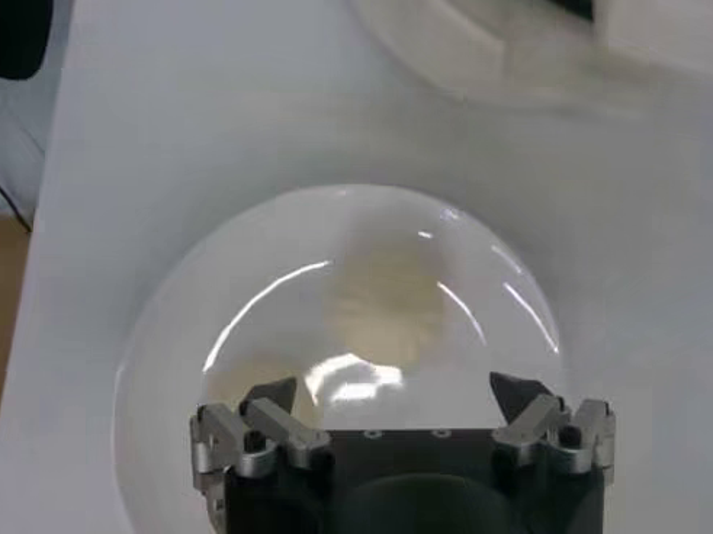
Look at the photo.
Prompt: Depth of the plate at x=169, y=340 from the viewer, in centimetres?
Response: Approximately 30.7 centimetres.

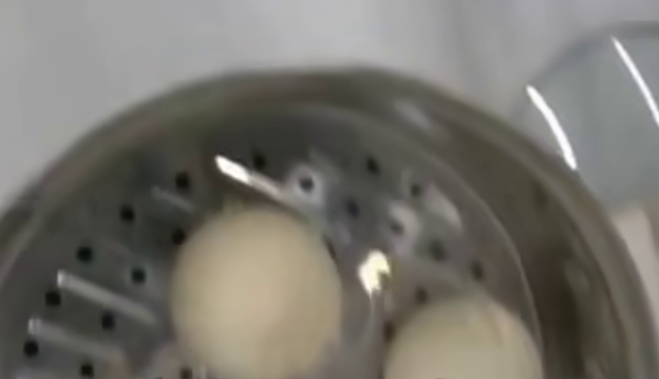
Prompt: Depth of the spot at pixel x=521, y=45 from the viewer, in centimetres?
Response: Approximately 50.1 centimetres.

